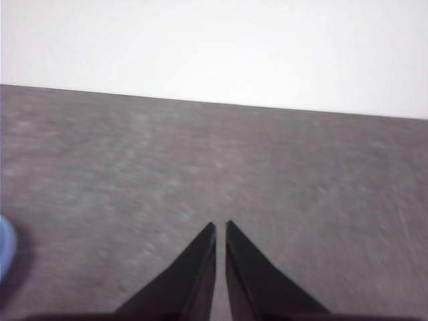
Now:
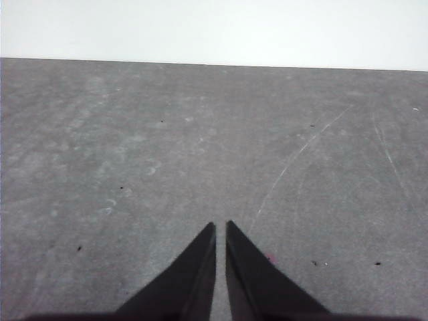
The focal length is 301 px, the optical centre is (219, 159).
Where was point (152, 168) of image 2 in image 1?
[186, 215]
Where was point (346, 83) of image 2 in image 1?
[371, 133]
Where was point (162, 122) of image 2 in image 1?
[195, 166]
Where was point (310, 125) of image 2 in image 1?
[331, 178]
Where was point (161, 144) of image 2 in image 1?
[194, 189]
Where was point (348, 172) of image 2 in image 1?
[362, 232]
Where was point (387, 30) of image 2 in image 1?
[416, 82]
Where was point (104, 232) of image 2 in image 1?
[144, 274]
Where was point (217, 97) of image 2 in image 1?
[246, 142]
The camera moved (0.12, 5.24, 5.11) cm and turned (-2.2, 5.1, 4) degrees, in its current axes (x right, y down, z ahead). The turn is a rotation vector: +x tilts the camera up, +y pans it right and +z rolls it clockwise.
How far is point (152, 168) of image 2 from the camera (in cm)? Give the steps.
In image 1: (186, 215)
Lens distortion: small
Corrected for the turn = (186, 215) rotated by (2.2, -5.1, -4) degrees = (163, 207)
Disparity in y = 207 - 168 = 39 px
Pixels from centre = 207 - 159 = 48 px
Depth = (focal length * move down - pixels from centre * move ahead) / disparity = (301 * 5.24 - 48 * 5.11) / 39 = (1577.24 - 245.28) / 39 = 1331.96 / 39 = 34.2 cm
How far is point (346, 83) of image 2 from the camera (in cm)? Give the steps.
In image 1: (371, 133)
Lens distortion: small
Corrected for the turn = (371, 133) rotated by (2.2, -5.1, -4) degrees = (337, 113)
Disparity in y = 113 - 83 = 30 px
Pixels from centre = 113 - 159 = -46 px
Depth = (focal length * move down - pixels from centre * move ahead) / disparity = (301 * 5.24 - (-46) * 5.11) / 30 = (1577.24 - (-235.06)) / 30 = 1812.3 / 30 = 60.4 cm
